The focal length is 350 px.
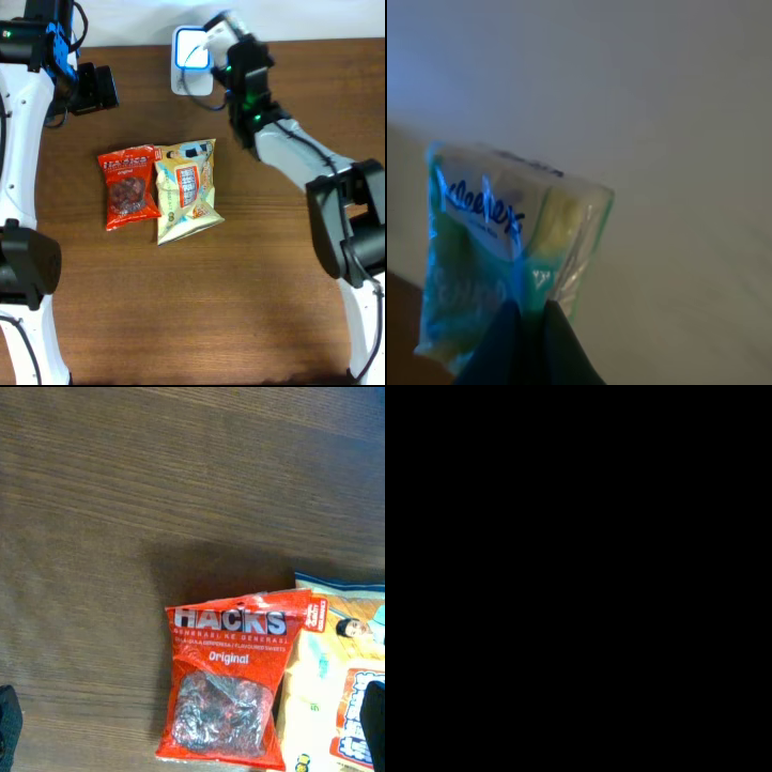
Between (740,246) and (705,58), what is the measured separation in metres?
0.140

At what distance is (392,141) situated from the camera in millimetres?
204

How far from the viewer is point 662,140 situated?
0.214 m

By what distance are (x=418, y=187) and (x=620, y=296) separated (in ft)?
0.596

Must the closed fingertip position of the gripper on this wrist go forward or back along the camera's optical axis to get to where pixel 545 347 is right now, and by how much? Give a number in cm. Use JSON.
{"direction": "back", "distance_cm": 2.5}

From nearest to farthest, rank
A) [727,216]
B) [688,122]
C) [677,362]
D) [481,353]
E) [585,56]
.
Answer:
[481,353] → [585,56] → [688,122] → [727,216] → [677,362]

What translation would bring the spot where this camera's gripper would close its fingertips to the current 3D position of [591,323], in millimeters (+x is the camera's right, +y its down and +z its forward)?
(24, 82, 219)

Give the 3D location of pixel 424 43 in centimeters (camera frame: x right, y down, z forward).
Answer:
(-8.2, -7.9, 17.3)

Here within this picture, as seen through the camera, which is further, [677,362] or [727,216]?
[677,362]

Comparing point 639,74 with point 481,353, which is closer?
point 481,353

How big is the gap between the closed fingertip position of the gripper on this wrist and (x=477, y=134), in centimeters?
13.9

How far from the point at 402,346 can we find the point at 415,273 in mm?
59

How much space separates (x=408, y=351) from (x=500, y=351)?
212 millimetres

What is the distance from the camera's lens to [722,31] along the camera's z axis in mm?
182

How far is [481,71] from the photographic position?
184mm

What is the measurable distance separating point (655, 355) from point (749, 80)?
261mm

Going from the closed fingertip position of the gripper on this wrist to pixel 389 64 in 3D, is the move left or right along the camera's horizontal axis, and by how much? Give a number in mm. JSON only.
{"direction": "left", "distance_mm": 90}

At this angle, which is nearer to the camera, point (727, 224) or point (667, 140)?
point (667, 140)

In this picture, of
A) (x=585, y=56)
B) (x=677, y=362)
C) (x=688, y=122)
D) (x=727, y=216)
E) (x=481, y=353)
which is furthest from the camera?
(x=677, y=362)

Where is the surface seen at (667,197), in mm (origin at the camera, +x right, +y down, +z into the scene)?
(56, 3, 237)

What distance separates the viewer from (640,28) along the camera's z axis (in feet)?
0.584

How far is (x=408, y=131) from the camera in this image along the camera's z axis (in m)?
0.200

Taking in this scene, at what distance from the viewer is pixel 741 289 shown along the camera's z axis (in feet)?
0.953

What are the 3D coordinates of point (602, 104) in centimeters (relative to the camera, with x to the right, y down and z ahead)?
(1.2, -5.0, 19.9)

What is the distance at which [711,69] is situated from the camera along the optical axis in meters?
0.192

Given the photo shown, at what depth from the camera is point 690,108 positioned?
0.667 feet

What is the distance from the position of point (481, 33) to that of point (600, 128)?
0.084 metres
